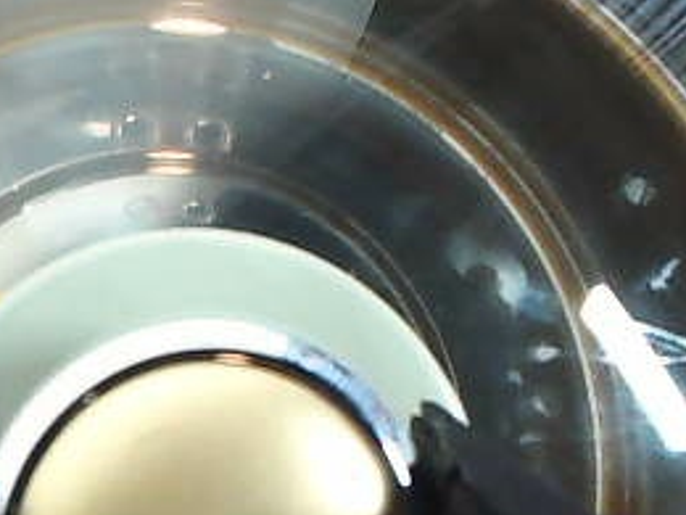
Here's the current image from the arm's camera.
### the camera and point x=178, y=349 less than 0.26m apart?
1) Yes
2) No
1

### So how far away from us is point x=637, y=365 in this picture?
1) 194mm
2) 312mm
1

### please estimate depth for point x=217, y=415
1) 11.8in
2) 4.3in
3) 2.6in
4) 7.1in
2

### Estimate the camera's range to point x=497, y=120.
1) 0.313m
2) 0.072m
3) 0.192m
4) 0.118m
3

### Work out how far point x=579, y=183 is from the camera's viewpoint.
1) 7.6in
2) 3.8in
1

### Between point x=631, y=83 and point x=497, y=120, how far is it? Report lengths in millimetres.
20mm

